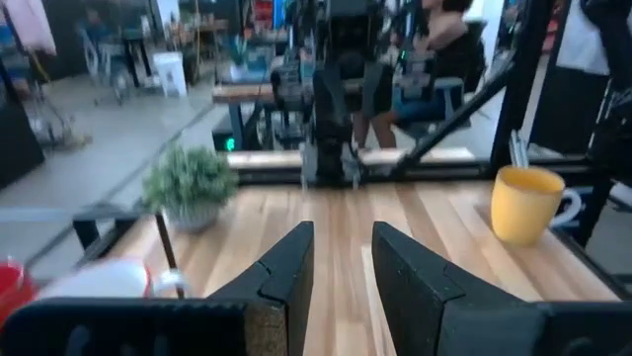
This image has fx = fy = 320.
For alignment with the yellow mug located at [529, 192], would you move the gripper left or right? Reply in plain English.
From the hand's current position, the yellow mug located at [529, 192] is to the right.
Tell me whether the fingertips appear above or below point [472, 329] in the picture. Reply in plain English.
In the picture, the fingertips are above point [472, 329].
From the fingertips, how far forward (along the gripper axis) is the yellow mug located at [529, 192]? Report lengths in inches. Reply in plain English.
The forward distance from the fingertips along the approach axis to the yellow mug located at [529, 192] is 12.4 in.
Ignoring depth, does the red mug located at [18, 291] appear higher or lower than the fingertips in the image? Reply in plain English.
In the image, the red mug located at [18, 291] appears lower than the fingertips.
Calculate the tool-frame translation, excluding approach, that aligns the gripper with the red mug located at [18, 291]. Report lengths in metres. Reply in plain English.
The alignment correction needed for the red mug located at [18, 291] in gripper coordinates is 0.252 m to the left and 0.116 m down.
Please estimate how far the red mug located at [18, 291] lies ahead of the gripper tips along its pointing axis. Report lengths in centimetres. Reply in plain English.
For the fingertips to be even with the red mug located at [18, 291], the arm must advance 11.2 cm.
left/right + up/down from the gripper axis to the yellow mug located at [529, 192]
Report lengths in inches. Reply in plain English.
To line the gripper up with the yellow mug located at [529, 192] in its own frame, it should move 11.2 in to the right and 4.4 in down.
